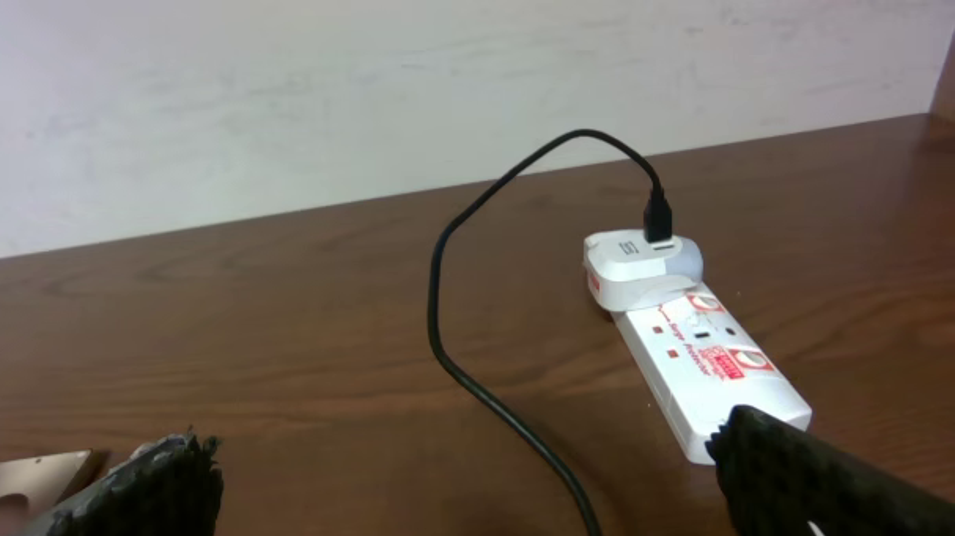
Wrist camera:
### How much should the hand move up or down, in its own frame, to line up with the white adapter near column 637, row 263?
5.1 centimetres down

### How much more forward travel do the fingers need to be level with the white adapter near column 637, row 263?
22.4 centimetres

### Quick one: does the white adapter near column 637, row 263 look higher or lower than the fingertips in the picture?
higher

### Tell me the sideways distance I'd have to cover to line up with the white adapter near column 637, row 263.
11.8 centimetres right

